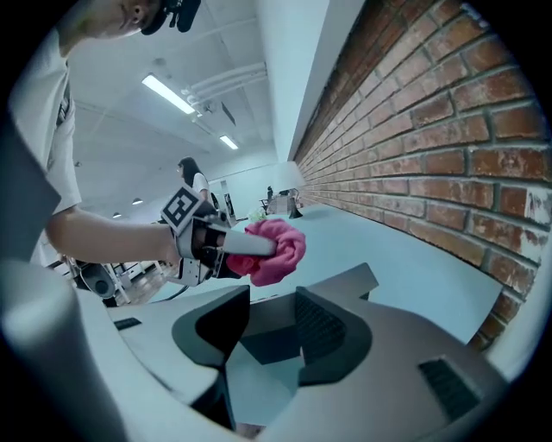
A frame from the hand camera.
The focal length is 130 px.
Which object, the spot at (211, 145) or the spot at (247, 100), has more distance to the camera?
The spot at (211, 145)

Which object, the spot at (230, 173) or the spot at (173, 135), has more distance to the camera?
The spot at (230, 173)

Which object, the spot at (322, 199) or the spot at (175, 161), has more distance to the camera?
The spot at (175, 161)

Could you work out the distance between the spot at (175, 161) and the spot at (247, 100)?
Around 4.15 m

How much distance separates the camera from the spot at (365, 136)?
Around 0.39 m

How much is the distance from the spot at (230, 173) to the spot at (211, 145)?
Around 1.31 m

